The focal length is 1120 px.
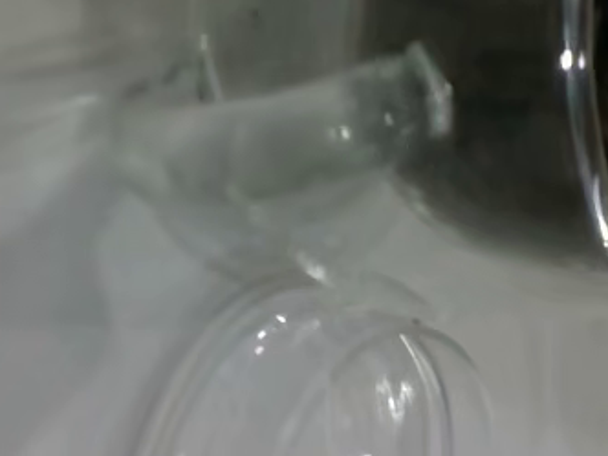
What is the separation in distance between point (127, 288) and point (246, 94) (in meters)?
0.04

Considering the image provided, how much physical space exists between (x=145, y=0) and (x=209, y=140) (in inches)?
1.06

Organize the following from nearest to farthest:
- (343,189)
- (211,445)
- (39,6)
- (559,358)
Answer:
1. (39,6)
2. (211,445)
3. (343,189)
4. (559,358)

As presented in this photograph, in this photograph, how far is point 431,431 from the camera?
0.847ft

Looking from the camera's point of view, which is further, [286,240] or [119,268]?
[286,240]

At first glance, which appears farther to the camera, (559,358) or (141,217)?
(559,358)

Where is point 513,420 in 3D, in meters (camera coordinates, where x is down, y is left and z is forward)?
(0.049, -0.054, 0.287)

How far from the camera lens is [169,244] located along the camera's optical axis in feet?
0.64

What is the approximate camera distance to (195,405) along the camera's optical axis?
201 mm

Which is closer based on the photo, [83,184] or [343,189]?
[83,184]

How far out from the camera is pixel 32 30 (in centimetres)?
17.3

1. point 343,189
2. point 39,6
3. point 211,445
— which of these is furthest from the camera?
point 343,189

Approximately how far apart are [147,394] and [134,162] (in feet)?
0.13

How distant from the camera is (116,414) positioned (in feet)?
0.62

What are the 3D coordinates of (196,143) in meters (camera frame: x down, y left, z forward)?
(-0.015, 0.019, 0.198)

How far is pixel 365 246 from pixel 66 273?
0.250ft

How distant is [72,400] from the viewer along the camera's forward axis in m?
0.18

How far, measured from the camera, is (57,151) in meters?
0.18

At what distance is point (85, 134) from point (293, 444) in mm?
78

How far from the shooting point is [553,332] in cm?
30.1

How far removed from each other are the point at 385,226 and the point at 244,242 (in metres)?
0.04

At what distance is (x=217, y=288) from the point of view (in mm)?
204

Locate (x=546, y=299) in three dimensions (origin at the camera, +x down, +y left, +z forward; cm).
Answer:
(1.9, -6.5, 29.8)
